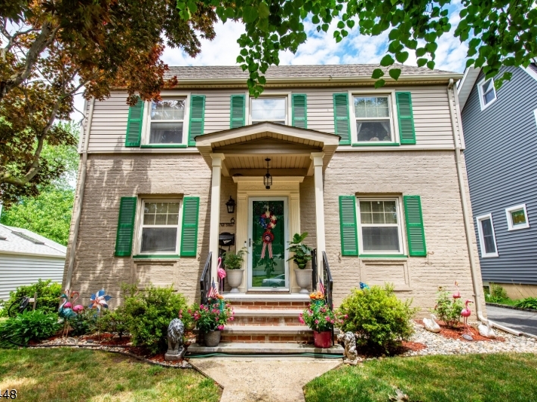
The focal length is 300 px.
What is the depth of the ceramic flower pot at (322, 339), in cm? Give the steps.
Endpoints: (313, 338), (332, 338)
Physical size ~ 28.0 cm
Apparent size = 332 - 313 = 19 px
Depth = focal length * physical size / apparent size = 300 * 28.0 / 19 = 442.1 cm
